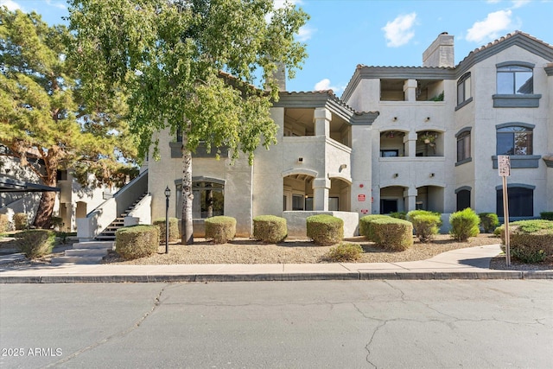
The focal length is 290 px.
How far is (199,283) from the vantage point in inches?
297

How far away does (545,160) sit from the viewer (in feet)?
52.3

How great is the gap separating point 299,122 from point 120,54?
10.3 m

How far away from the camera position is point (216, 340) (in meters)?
4.23

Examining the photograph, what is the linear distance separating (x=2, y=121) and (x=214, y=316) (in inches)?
611

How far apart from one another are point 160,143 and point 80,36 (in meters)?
6.04

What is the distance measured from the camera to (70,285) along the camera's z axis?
7488 mm

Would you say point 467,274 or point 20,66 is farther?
point 20,66

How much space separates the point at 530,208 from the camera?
16.2 m

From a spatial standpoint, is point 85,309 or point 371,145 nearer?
point 85,309

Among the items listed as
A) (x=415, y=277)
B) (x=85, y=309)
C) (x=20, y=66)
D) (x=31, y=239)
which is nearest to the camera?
(x=85, y=309)

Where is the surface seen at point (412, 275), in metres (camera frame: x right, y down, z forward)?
(3.62, 2.41, 7.70)

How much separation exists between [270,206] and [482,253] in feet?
28.3

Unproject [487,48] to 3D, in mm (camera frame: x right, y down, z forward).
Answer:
(11846, -7607, 16219)

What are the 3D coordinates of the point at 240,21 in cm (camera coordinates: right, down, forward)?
(-115, -523, 926)

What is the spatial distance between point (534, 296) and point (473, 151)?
493 inches

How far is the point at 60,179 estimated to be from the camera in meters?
24.5

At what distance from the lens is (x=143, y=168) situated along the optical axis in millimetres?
18266

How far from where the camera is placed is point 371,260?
370 inches

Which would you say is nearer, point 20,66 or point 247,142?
point 247,142

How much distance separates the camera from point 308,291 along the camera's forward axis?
21.7 feet

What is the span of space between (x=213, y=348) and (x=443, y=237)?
13.1m

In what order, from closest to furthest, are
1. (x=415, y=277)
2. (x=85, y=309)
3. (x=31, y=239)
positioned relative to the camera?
1. (x=85, y=309)
2. (x=415, y=277)
3. (x=31, y=239)
